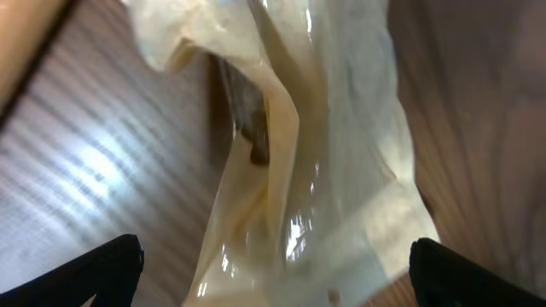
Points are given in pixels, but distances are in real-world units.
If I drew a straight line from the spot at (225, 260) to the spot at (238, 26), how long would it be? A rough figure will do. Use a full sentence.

The straight-line distance between the spot at (225, 260) and the spot at (238, 26) is 134 millimetres.

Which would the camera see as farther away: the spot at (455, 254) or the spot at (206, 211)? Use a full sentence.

Between the spot at (455, 254) and the spot at (206, 211), the one lying at greater depth is the spot at (206, 211).

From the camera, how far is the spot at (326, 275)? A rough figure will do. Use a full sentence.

In this image, the depth of the spot at (326, 275) is roughly 193 millimetres.

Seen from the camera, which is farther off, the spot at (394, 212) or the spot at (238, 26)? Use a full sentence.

Of the spot at (394, 212) and the spot at (238, 26), the more remote from the camera is the spot at (394, 212).

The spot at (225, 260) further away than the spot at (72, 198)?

Yes.

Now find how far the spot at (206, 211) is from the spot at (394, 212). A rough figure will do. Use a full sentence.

The real-world distance between the spot at (394, 212) and the spot at (206, 211) is approximately 121 millimetres.

